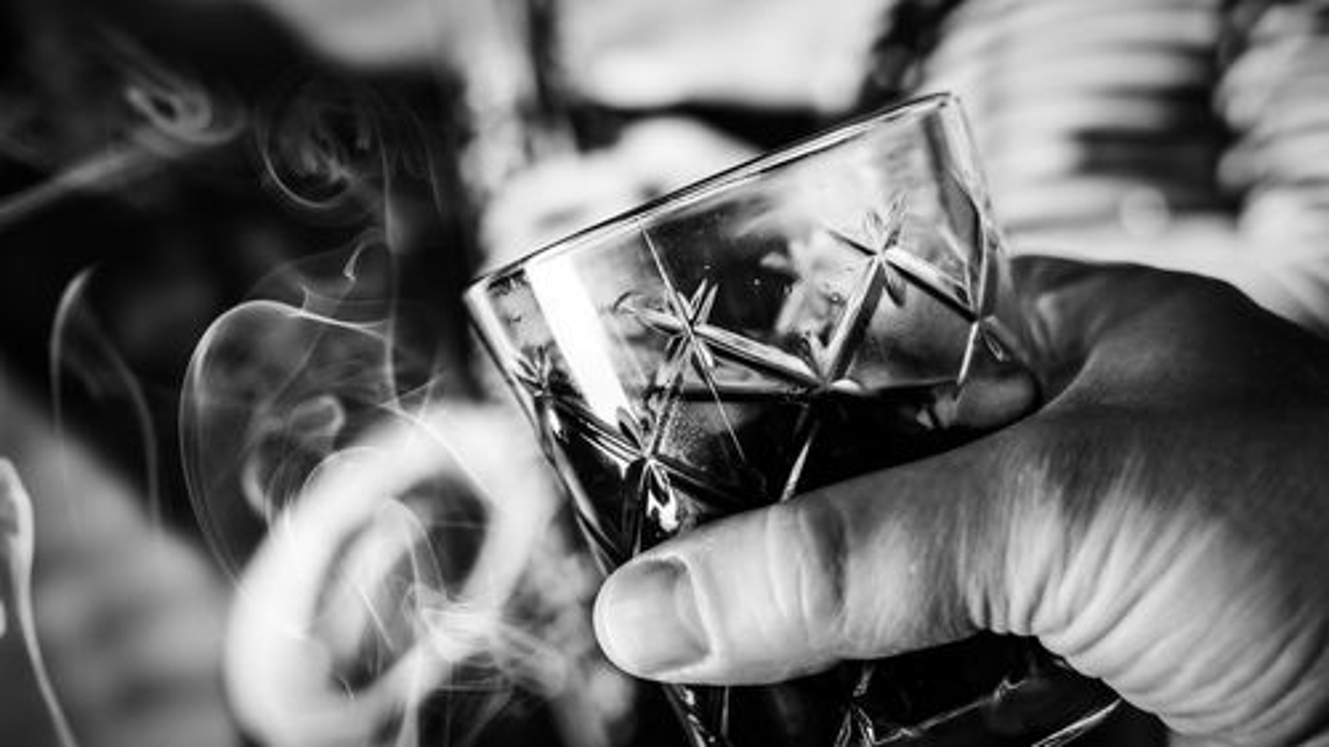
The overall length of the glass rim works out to 3.3 in.
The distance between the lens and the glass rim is 6.9 in.
